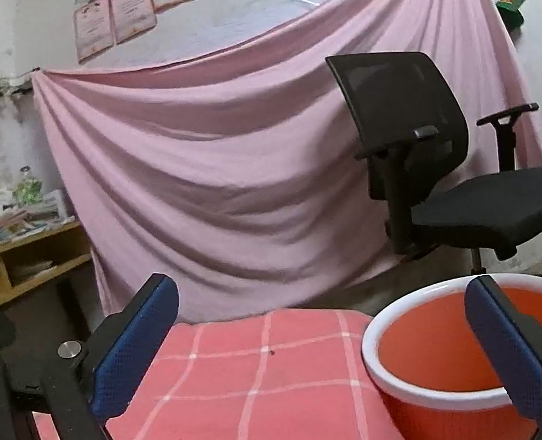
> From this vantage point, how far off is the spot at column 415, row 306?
Estimated at 45.8 centimetres.
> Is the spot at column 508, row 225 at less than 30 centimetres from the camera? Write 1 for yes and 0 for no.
0
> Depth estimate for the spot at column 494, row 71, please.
Approximately 100.8 centimetres.
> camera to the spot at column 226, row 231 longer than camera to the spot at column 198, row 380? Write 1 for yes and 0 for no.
1
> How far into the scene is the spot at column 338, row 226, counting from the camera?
I'd say 116.6 centimetres.
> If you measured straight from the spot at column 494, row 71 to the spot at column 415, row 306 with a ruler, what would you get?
Straight line: 107.3 centimetres.
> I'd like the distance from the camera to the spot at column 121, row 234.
About 119.8 centimetres.
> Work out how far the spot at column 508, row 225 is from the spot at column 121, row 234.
~119.7 centimetres
